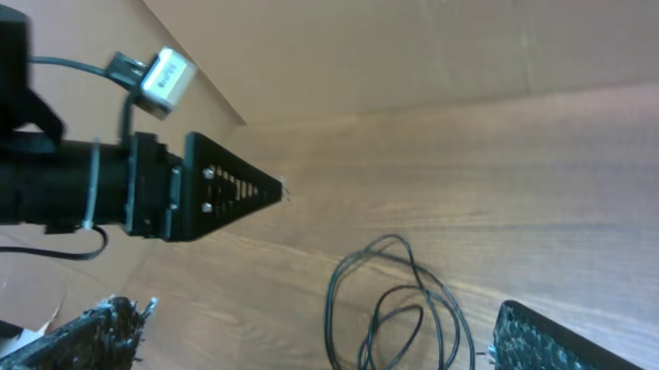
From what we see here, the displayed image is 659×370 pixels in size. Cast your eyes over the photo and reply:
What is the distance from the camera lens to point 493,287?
1.587 feet

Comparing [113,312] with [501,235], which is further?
[501,235]

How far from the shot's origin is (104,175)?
22.1cm

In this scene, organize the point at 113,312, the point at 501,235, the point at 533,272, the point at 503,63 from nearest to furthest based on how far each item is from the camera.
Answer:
1. the point at 113,312
2. the point at 533,272
3. the point at 501,235
4. the point at 503,63

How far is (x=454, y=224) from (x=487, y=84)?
0.286 meters

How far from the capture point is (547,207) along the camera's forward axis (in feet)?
1.680

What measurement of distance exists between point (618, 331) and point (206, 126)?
108.0cm

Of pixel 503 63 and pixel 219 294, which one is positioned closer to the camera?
pixel 503 63

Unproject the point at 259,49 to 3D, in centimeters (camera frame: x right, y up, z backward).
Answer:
(-16.9, 32.6, -85.6)

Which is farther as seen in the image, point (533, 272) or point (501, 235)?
point (501, 235)

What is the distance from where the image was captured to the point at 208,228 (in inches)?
8.86

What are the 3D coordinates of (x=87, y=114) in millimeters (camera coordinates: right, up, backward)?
(-604, 177, -877)

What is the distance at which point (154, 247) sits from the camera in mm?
1000

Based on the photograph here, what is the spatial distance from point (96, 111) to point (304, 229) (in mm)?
627

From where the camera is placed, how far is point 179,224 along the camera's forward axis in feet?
0.703

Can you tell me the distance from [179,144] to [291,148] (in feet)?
1.203

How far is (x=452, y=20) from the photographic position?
600 mm

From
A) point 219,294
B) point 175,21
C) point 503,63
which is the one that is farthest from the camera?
point 175,21

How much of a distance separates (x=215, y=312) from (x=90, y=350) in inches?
28.01

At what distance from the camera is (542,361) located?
0.253 ft

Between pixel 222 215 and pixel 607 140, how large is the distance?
564 millimetres

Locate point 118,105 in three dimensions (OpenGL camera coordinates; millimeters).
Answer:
(-556, 210, -929)

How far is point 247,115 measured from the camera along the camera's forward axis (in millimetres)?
1129
